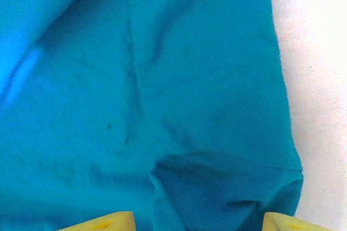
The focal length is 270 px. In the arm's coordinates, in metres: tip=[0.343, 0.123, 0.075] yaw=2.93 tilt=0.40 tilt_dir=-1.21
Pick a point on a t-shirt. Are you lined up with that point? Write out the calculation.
T-shirt: pixel (210, 191)
Going straight down, the gripper lands at: (221, 178)
Gap right in the picture: about -0.006 m
Gap up in the picture: about -0.007 m
Picture right, in the arm's axes = (cos(yaw), sin(yaw)) = (cos(2.93), sin(2.93)) = (-0.978, 0.210)
Picture up, in the arm's axes = (-sin(yaw), cos(yaw)) = (-0.210, -0.978)
Move = gap right * picture right + gap up * picture up = -0.006 * (-0.978, 0.210) + (-0.007) * (-0.210, -0.978) = (0.007, 0.006) m
New position = tip + move = (0.343, 0.123) + (0.007, 0.006) = (0.350, 0.129) m
Distance to move = sqrt(0.007^2 + 0.006^2) = 0.009 m
Lined up (within 0.02 m)? 0.009 < 0.02, so yes
